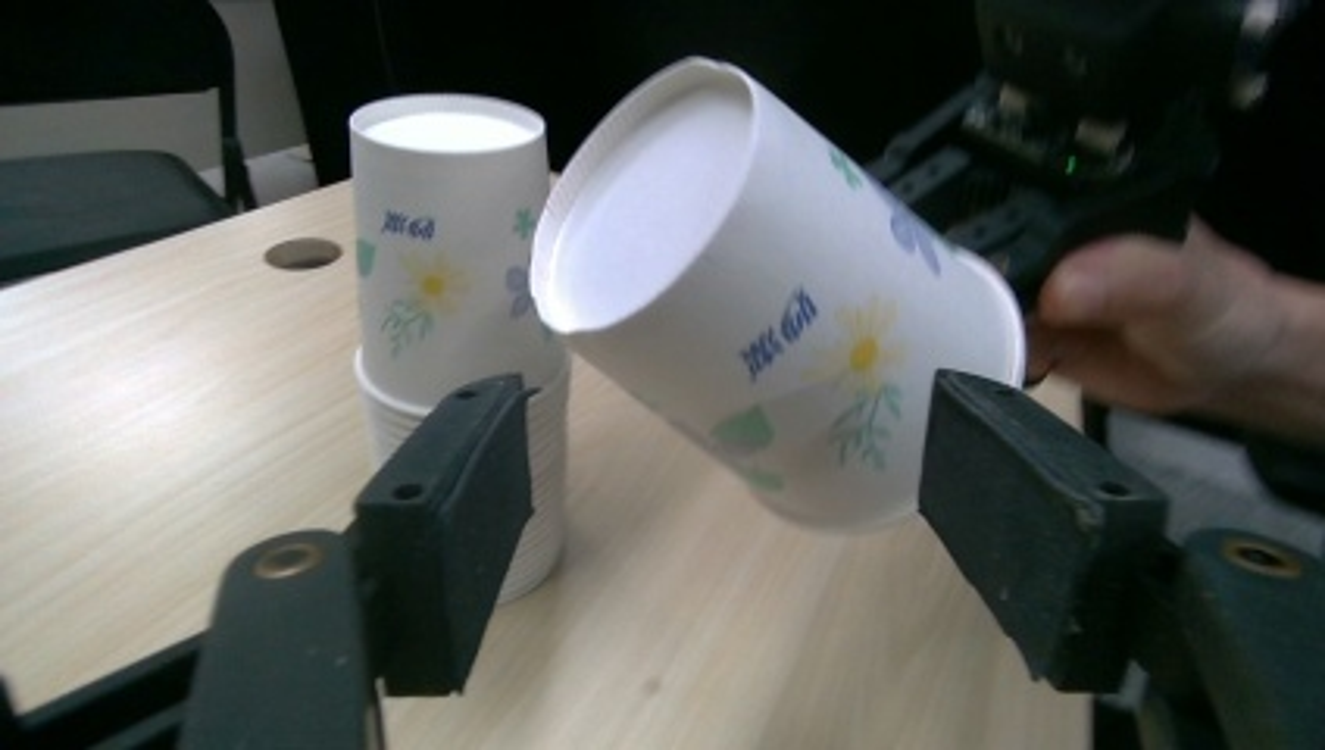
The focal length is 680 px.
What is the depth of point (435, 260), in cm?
18.5
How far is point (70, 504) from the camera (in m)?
0.285
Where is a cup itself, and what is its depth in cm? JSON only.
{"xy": [748, 282], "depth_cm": 10.3}
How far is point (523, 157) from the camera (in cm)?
18.5
